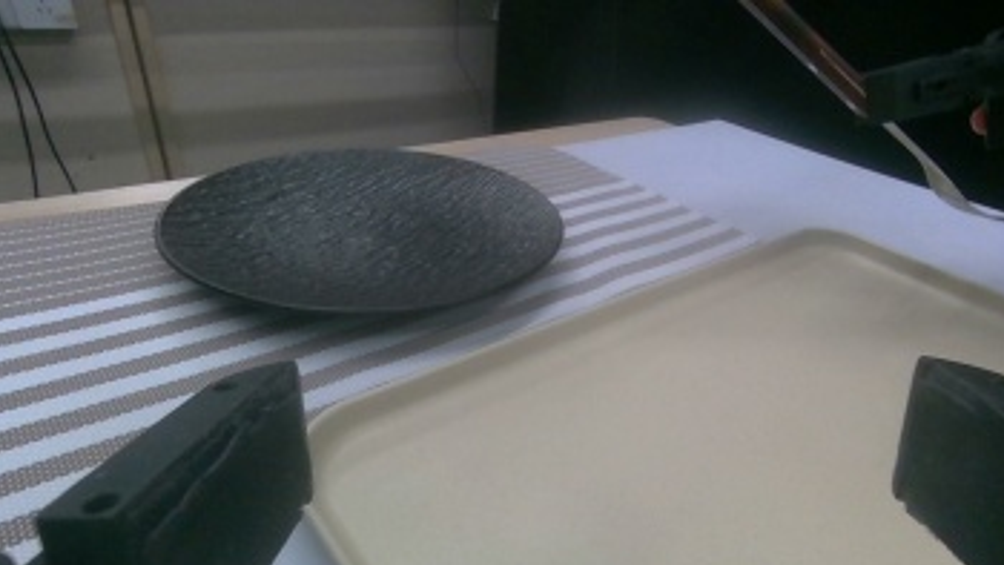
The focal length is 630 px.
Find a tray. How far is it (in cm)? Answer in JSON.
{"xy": [609, 517], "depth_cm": 20.8}
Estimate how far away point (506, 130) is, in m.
1.674
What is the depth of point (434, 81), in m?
1.672
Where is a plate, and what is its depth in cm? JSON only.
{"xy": [354, 230], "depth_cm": 35.5}
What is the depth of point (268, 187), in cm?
37.2
